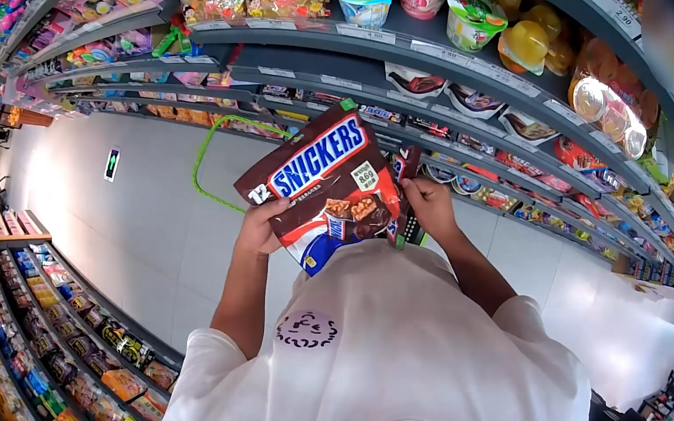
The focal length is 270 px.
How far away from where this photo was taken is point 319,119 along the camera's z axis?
1.272 ft

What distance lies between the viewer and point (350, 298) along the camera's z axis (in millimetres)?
333

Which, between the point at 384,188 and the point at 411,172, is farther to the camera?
the point at 411,172

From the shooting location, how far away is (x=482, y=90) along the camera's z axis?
0.465 m

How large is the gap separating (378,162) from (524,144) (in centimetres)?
44.5

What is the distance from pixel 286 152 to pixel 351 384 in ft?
1.007

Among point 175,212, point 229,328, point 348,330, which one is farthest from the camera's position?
point 175,212

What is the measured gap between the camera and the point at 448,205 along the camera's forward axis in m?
0.418

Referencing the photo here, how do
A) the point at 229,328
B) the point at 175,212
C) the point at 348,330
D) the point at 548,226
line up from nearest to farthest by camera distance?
the point at 348,330, the point at 229,328, the point at 548,226, the point at 175,212

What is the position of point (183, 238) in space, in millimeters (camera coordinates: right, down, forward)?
(-917, 161, 1408)

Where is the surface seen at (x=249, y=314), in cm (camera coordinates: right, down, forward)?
(-14.0, 16.7, 39.2)

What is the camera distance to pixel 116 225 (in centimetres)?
148.3

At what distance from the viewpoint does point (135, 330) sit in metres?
1.388

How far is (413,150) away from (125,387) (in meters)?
1.769

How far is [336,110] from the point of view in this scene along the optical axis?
392 mm

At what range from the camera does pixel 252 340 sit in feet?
1.253

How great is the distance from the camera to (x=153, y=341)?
4.580ft

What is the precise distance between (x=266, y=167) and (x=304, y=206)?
79 mm

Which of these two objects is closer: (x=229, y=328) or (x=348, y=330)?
(x=348, y=330)

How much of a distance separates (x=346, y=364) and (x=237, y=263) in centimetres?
25.1

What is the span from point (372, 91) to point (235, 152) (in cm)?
108.6

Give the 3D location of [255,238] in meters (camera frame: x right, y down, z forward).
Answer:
(-0.125, 0.043, 0.396)
